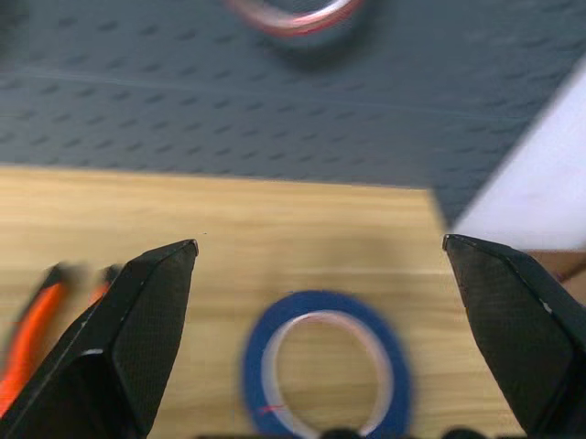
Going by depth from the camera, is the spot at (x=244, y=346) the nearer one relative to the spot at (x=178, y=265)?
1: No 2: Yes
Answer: 1
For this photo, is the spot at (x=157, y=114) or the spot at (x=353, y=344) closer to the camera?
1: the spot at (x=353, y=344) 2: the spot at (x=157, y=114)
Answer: 1
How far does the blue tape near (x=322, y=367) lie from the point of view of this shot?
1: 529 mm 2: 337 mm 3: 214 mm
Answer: 3
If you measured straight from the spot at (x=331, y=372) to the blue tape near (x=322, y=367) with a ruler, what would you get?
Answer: 6 mm.
